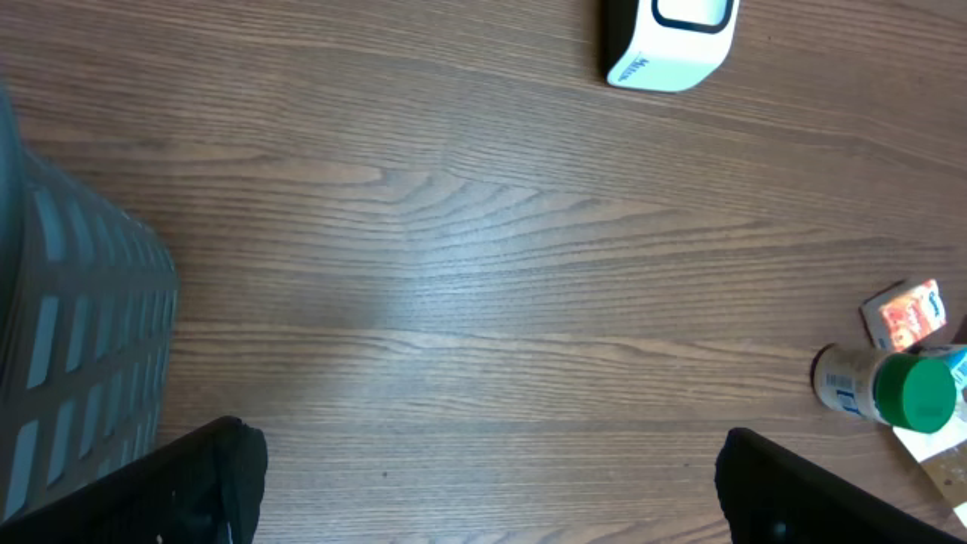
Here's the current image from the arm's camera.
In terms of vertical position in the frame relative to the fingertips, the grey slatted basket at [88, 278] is further up.
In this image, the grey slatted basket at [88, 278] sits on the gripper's left.
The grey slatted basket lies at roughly 0.175m from the camera.
